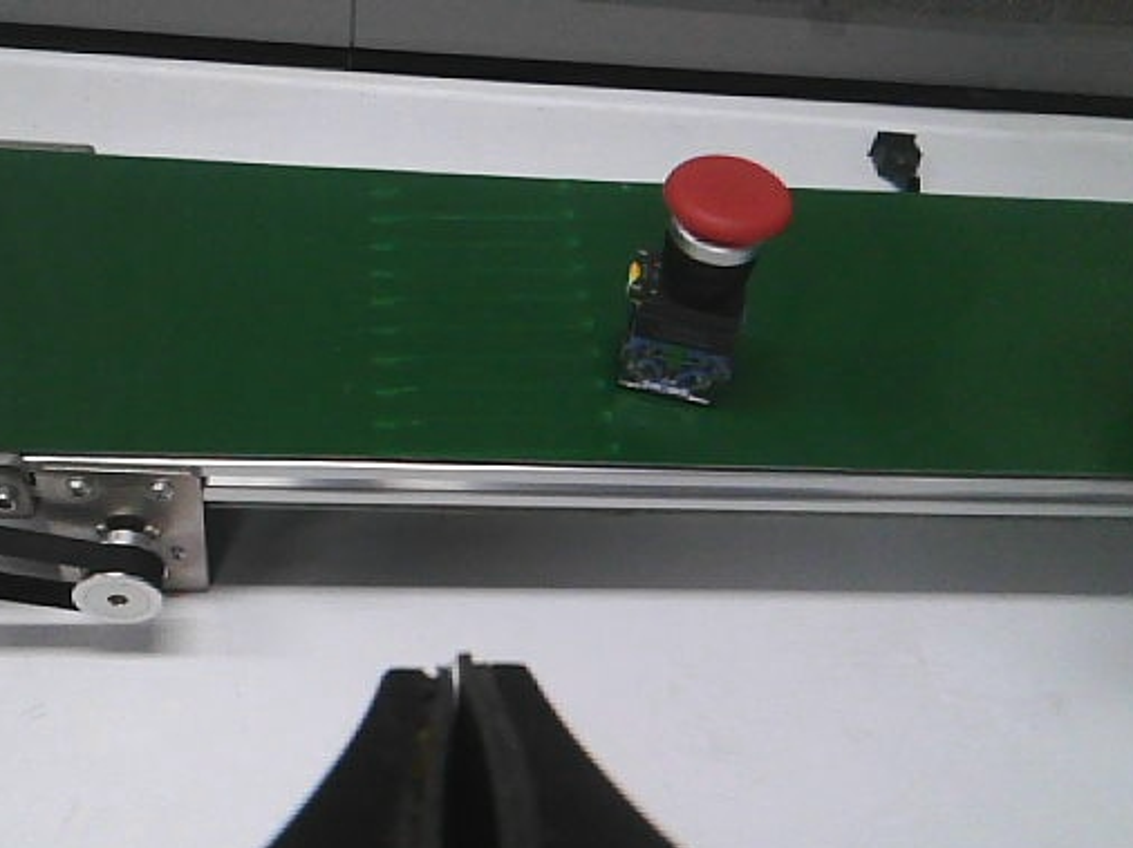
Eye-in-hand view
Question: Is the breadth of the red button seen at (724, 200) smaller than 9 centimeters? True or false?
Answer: true

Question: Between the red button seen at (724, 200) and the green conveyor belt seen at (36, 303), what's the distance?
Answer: Around 22.8 centimeters.

